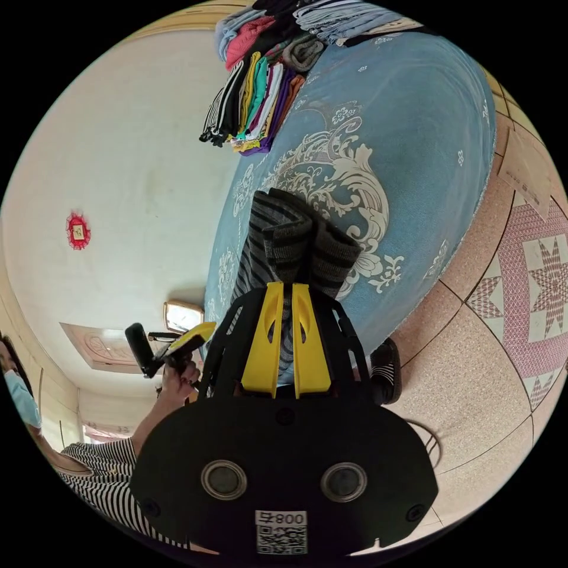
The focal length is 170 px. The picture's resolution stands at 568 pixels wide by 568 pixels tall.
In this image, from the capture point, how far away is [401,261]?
22.0cm

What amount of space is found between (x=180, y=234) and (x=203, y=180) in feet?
1.446

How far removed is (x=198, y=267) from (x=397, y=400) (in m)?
1.717

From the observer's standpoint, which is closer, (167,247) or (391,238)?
(391,238)

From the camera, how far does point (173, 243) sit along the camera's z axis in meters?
1.105

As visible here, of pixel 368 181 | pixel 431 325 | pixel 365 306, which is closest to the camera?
pixel 368 181

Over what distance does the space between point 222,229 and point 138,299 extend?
3.814ft

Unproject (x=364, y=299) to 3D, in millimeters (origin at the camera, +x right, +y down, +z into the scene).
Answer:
(134, 18, 263)

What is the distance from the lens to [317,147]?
0.935 feet

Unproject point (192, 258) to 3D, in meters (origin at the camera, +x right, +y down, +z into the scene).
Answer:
(-0.788, -0.255, 1.258)

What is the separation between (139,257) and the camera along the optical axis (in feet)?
3.362

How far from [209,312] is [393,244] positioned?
4.414ft

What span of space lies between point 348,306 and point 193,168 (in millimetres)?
1237

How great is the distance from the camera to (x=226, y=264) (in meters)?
0.848

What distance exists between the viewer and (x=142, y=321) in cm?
140.8

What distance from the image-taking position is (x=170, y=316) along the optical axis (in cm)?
145.8

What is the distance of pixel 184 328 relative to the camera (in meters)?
1.582

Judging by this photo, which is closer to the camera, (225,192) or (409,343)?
(409,343)

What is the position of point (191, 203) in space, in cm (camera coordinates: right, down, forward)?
(-67.3, -61.4, 98.4)

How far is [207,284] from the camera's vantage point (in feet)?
4.573

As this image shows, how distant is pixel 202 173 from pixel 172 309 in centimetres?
126.0

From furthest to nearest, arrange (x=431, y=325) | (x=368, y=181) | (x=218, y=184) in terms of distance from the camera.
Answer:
(x=218, y=184), (x=431, y=325), (x=368, y=181)

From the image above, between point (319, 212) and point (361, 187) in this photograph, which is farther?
point (319, 212)
